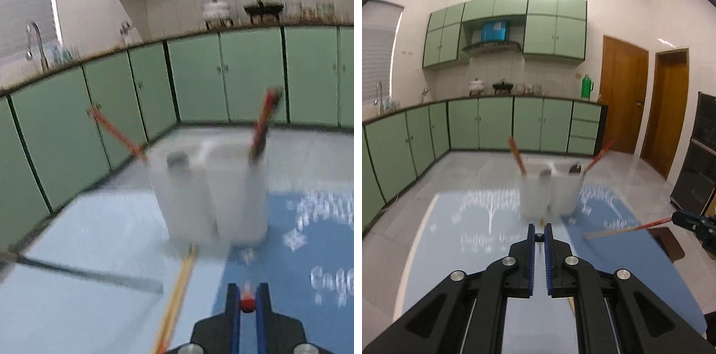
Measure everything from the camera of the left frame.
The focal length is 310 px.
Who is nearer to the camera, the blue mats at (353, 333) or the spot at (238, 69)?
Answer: blue mats at (353, 333)
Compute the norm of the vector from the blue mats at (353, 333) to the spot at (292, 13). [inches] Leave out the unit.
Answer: 84.3
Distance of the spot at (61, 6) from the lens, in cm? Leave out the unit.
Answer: 206.0
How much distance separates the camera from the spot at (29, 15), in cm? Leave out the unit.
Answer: 185.5
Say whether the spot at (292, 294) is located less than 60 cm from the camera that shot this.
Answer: yes
